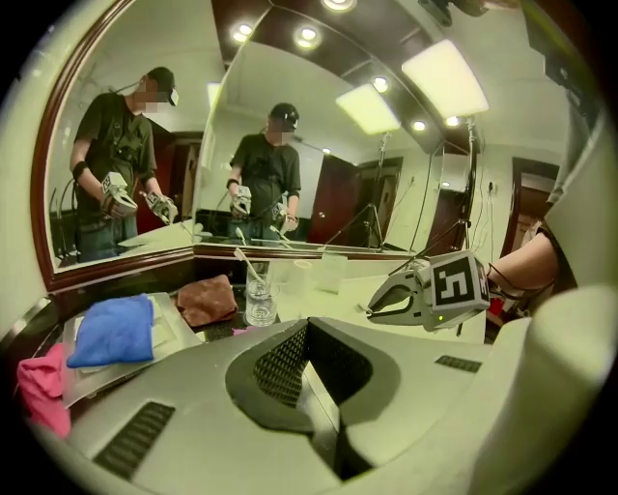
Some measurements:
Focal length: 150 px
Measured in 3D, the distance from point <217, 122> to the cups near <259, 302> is 1.963 m.
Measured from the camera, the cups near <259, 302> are 0.371 m away.
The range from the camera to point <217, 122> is 1.193 m.
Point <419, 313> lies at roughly 0.178 m from the camera.
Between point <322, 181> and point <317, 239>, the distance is 0.823 m.
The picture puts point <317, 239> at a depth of 2.096 m.
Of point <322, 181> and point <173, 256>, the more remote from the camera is point <322, 181>.
